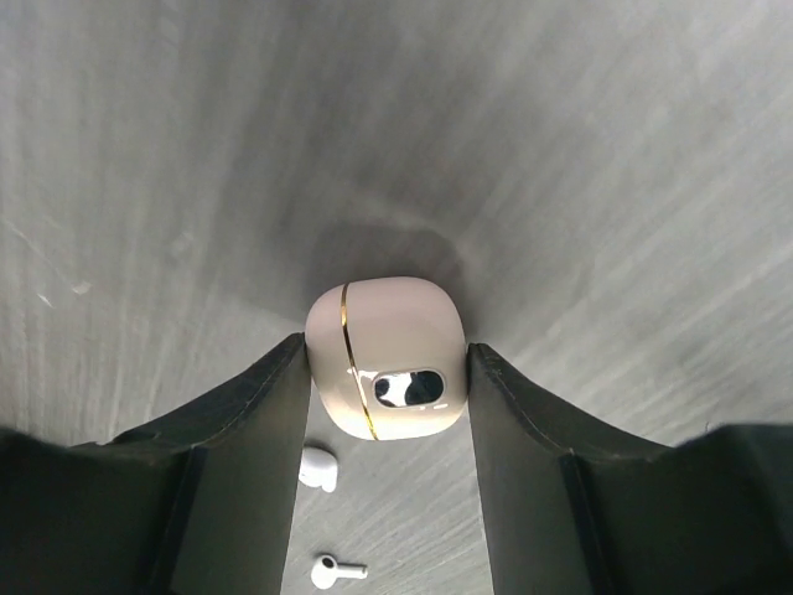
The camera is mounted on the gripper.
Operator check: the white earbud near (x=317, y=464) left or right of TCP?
left

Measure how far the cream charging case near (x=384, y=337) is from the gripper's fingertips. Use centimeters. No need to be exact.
2 cm

